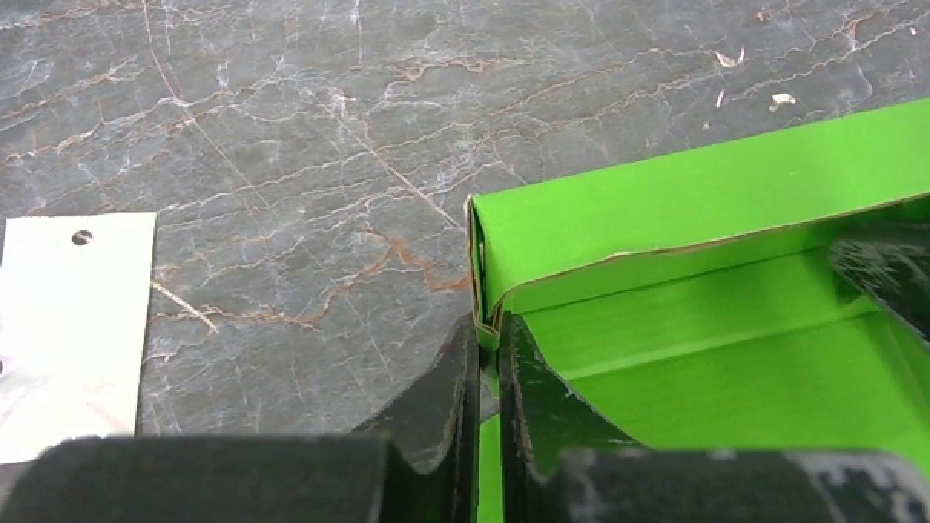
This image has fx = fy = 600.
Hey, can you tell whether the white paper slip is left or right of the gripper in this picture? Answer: left
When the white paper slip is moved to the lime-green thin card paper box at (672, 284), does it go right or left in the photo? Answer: right
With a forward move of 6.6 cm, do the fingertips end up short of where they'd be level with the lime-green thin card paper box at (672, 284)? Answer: No.
